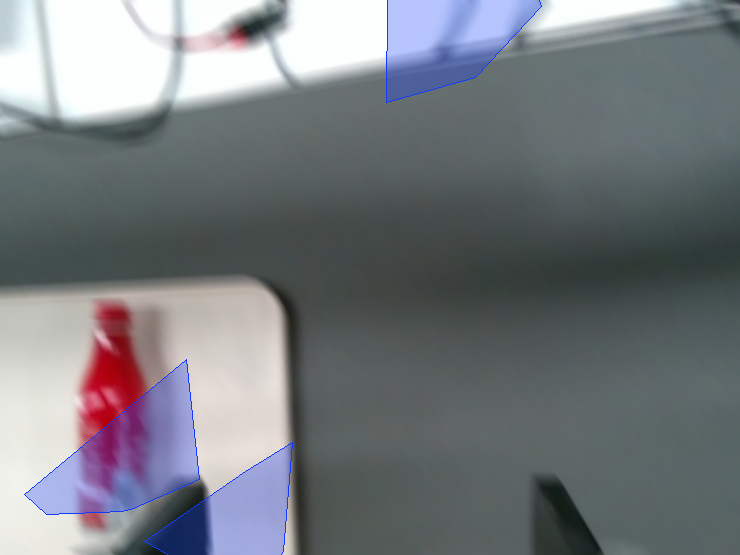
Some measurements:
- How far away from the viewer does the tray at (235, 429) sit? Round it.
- around 47 centimetres
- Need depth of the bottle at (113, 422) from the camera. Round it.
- around 45 centimetres
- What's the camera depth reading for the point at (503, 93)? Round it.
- around 46 centimetres
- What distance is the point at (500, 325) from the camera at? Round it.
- around 45 centimetres
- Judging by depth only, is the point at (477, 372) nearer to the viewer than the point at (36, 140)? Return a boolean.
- true
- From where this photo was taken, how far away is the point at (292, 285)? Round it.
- around 48 centimetres
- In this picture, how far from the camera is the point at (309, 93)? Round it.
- around 49 centimetres
